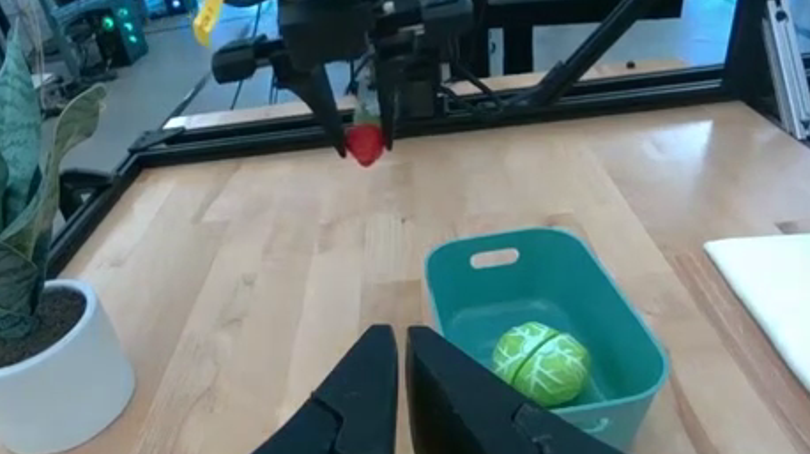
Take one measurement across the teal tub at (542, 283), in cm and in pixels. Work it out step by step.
Real size ≈ 15.9 cm
Edge pixels: (445, 245), (658, 387)
Size in the image = √((658 − 445)² + (387 − 245)²) = 256 px
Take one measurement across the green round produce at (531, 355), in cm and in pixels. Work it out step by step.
Real size ≈ 5.1 cm
Edge pixels: (501, 337), (582, 386)
Size in the image = √((582 − 501)² + (386 − 337)²) = 95 px
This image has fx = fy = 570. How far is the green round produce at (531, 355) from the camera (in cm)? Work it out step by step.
Distance from the camera = focal length × real size / size in the image = 570 × 5.1 / 95 = 30.6 cm
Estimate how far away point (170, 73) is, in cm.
420.0
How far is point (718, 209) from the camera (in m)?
0.478
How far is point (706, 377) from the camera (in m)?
0.340
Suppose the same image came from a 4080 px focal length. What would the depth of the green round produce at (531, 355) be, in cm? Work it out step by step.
Distance from the camera = focal length × real size / size in the image = 4080 × 5.1 / 95 = 219.0 cm
